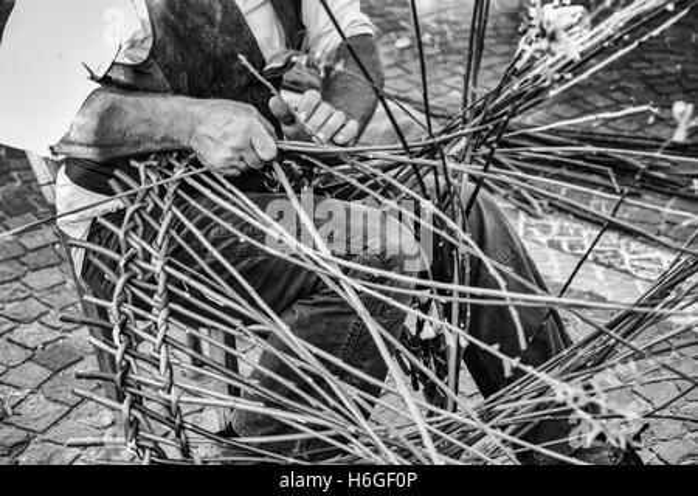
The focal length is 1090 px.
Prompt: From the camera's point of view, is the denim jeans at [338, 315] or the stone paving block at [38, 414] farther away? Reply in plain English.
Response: The stone paving block.

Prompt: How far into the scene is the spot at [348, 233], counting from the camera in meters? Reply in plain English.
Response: 1.67m from the camera.

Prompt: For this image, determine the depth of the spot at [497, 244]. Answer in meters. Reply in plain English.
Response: 1.76m or so.

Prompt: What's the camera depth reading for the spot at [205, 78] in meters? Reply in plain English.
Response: The depth is 1.78m.

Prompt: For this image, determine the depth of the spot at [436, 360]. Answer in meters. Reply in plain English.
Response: Maybe 1.63m.

